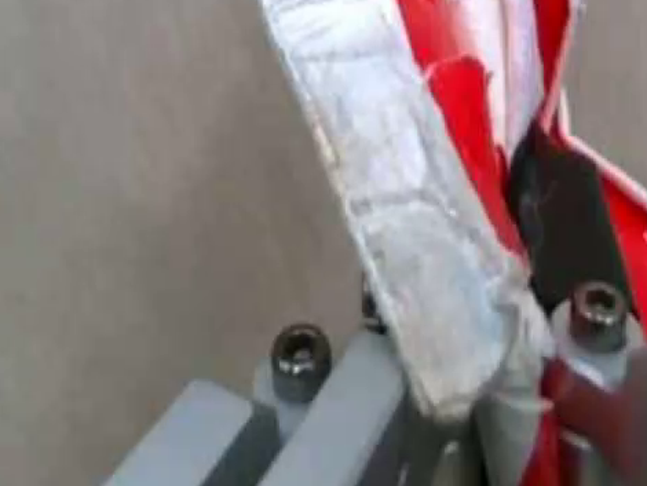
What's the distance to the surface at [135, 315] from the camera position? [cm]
20.2 centimeters

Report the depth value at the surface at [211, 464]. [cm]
7.7 centimeters

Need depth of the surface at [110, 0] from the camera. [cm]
24.9 centimeters

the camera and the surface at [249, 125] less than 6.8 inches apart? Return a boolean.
false

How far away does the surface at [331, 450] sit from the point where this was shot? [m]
0.075 meters

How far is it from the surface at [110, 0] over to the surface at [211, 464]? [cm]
20.2 centimeters

